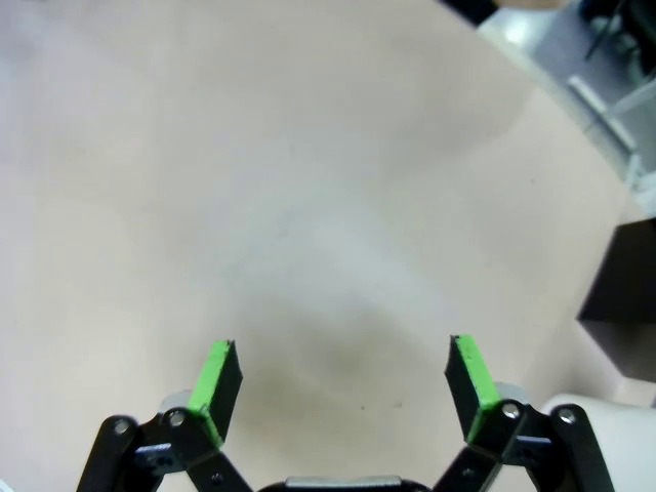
Q1. How far away from the viewer does the black box sit, in inches?
A1. Roughly 9.6 inches.

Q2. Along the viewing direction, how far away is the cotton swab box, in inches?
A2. The camera can't see the cotton swab box from here.

